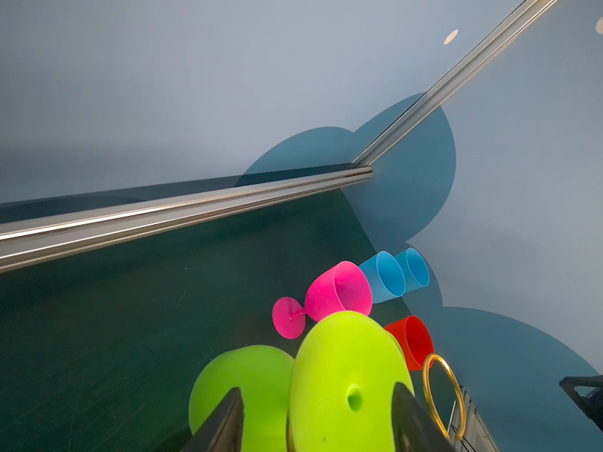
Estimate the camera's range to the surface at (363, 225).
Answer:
82.9 cm.
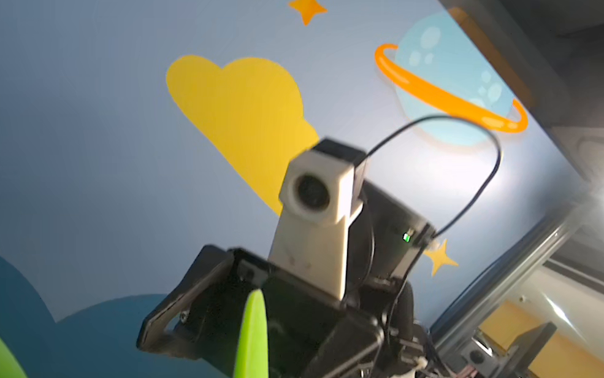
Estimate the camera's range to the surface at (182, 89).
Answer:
66.9 cm.
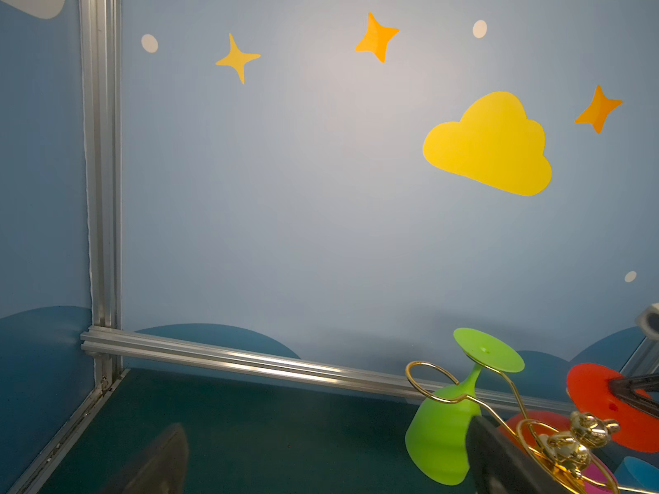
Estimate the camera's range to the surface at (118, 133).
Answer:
42.4 cm.
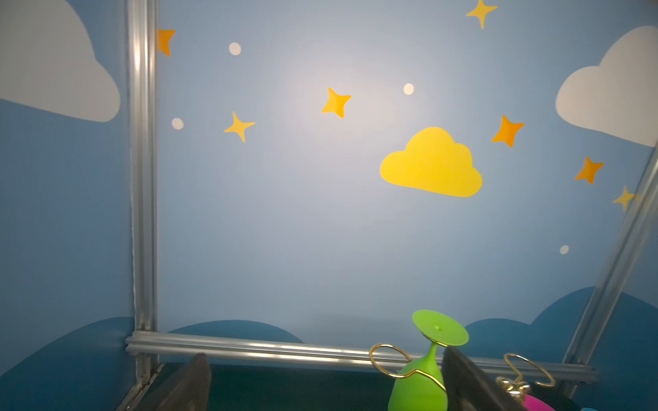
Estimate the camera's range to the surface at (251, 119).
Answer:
46.3 cm.
